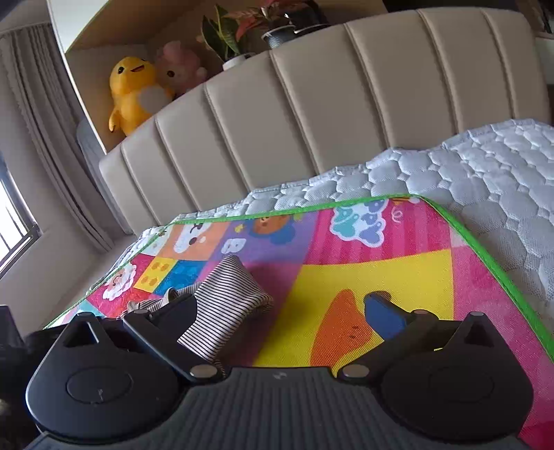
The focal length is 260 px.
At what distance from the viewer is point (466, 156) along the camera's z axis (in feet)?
1.324

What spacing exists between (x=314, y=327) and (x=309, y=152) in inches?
17.17

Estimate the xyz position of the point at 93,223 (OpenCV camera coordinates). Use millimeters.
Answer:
(-1168, -75, 1314)

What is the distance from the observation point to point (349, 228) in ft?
1.159

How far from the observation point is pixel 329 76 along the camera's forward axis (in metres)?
0.480

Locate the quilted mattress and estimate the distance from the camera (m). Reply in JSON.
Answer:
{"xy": [485, 166], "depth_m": 0.351}

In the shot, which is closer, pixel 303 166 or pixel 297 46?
pixel 297 46

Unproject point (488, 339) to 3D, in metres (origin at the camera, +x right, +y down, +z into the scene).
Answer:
(0.072, 0.036, 0.062)

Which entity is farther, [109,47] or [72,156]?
[72,156]

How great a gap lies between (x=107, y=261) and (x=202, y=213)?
0.897m

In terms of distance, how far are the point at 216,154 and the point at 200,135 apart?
70 mm

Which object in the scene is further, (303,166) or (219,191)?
(219,191)

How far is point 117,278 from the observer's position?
56.0cm

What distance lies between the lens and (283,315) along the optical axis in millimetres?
297

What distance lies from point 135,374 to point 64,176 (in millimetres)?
1728

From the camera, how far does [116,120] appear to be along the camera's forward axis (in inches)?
30.54

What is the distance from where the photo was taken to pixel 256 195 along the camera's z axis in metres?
0.629

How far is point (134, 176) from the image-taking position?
0.740m
